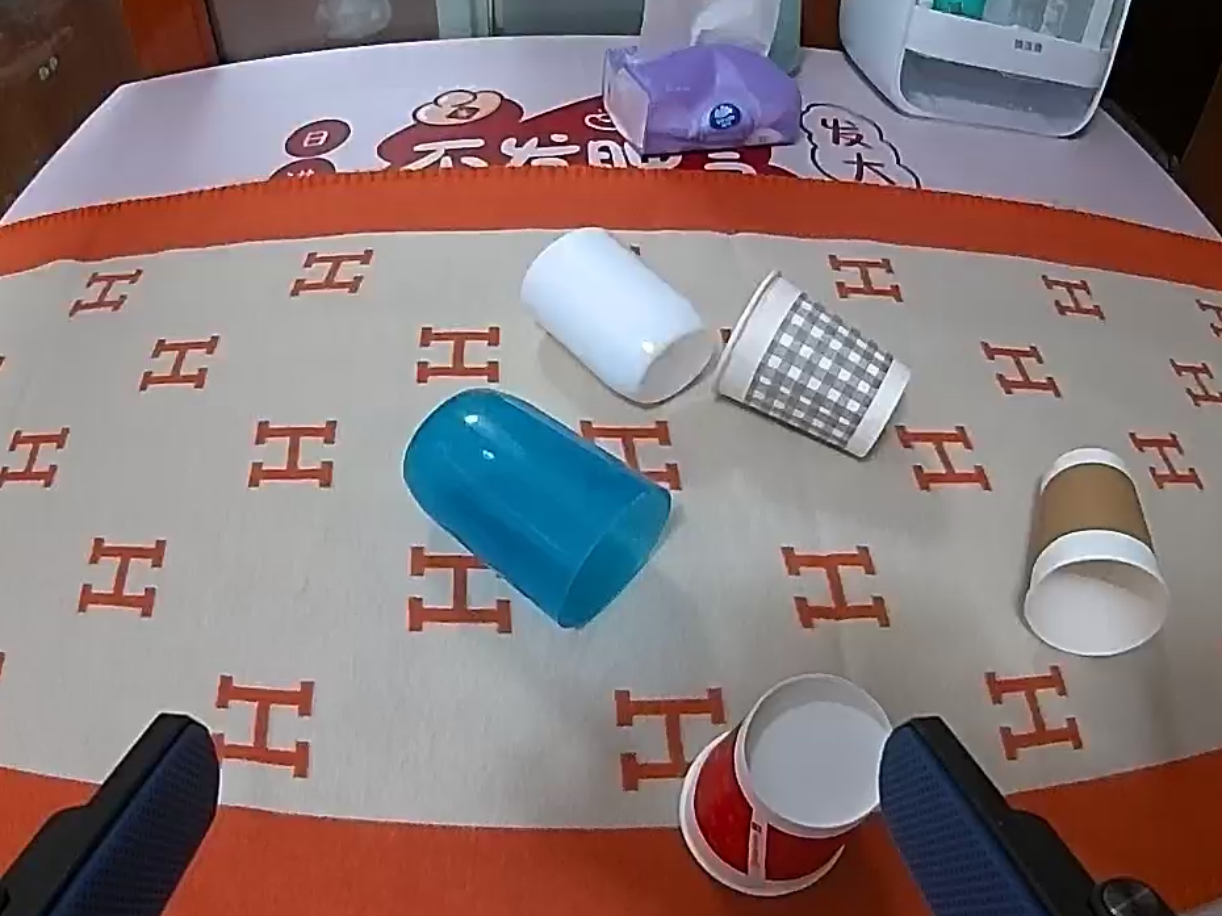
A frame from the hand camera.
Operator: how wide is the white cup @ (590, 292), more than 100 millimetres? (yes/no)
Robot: No
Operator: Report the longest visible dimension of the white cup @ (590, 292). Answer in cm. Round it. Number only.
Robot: 10
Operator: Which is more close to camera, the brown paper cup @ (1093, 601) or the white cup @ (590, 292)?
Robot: brown paper cup
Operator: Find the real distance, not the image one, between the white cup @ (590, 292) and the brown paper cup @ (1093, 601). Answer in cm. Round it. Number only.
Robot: 29
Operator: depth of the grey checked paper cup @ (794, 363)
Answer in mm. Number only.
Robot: 360
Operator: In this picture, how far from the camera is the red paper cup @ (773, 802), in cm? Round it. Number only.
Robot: 22
